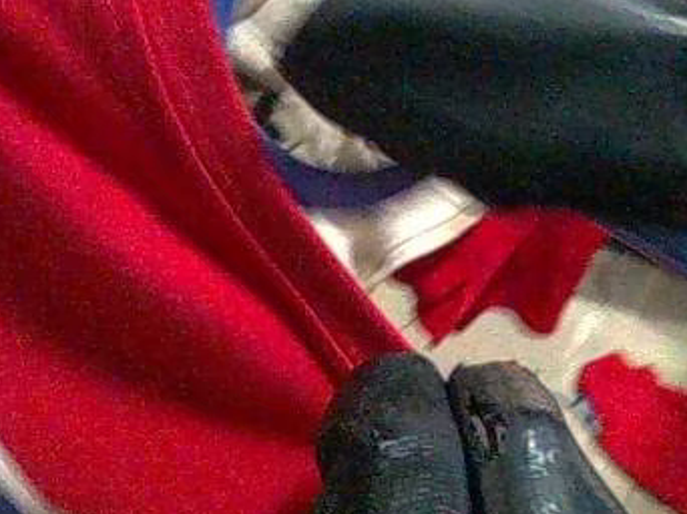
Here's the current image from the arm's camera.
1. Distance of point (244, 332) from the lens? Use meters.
0.107
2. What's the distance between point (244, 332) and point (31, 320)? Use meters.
0.033
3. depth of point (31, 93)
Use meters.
0.107
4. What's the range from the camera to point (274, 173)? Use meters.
0.104
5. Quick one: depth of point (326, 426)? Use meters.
0.078
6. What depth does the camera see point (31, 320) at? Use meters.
0.117
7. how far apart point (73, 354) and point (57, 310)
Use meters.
0.007
